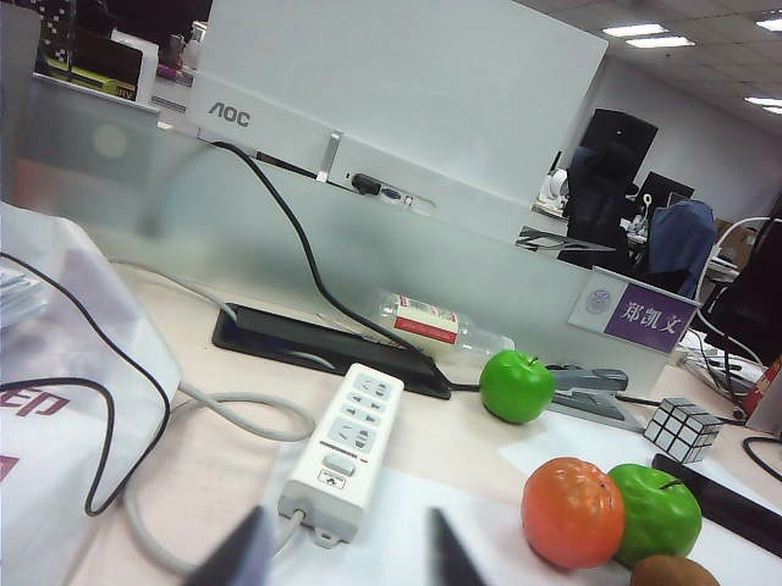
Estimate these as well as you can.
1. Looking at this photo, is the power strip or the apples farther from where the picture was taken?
the apples
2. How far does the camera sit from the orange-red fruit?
39.6 centimeters
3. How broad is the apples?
7.9 centimeters
